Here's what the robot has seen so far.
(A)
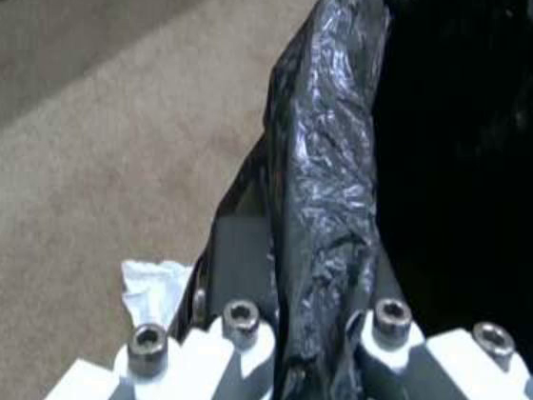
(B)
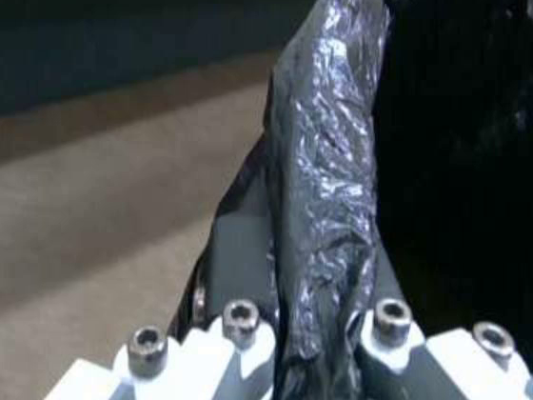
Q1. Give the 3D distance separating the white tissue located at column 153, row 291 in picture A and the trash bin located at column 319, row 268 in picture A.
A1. 0.449 metres

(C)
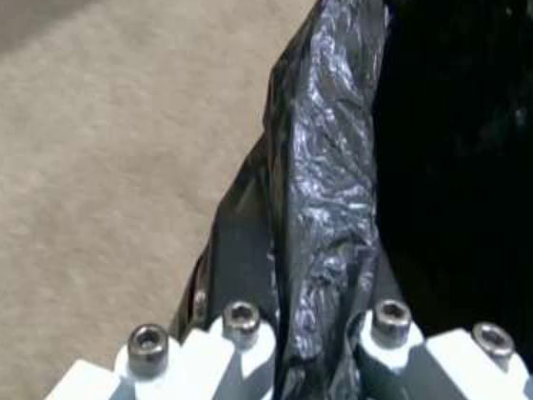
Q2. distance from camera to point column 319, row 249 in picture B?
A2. 0.097 metres

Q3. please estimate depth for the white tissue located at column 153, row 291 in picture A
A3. 0.517 metres

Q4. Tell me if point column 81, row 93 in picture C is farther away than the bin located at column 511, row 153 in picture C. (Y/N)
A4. Y

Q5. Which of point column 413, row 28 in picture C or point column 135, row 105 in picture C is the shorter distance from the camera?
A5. point column 413, row 28 in picture C

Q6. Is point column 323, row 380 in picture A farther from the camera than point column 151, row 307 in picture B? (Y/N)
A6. N

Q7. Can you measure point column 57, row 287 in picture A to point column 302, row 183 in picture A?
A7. 0.455 metres

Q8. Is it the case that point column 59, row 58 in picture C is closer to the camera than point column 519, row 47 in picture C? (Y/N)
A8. N

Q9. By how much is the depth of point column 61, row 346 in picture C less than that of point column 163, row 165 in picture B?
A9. 0.248 metres

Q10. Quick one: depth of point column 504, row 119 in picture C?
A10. 0.210 metres

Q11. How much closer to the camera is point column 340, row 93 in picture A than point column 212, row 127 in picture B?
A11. 0.604 metres

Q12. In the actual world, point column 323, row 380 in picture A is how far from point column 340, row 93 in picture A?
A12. 0.049 metres

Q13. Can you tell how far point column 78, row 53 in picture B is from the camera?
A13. 0.347 metres

